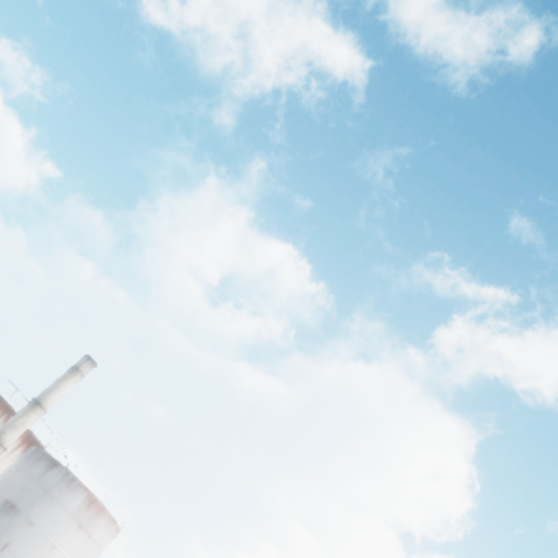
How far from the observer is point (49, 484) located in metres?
54.4

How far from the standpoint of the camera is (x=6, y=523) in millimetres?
51551

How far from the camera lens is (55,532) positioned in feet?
173

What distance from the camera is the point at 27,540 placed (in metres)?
51.3

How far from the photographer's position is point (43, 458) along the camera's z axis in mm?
56504
